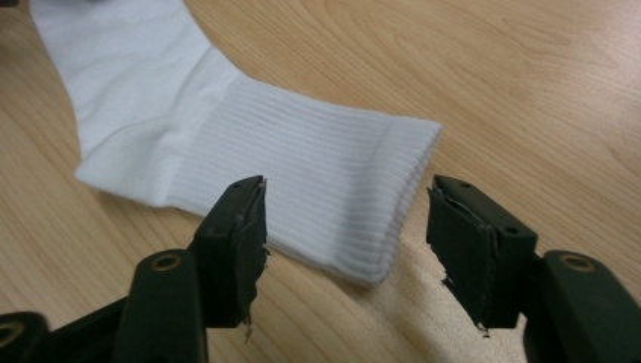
Input: Give me the depth of the surface at (301, 294).
Output: around 13.2 centimetres
Input: How far back is the surface at (58, 82) relative to the surface at (121, 179), as seen by the camera?
Output: around 5.1 centimetres
Input: Along the viewing direction, how far away is the surface at (452, 35)?
Output: around 18.5 centimetres
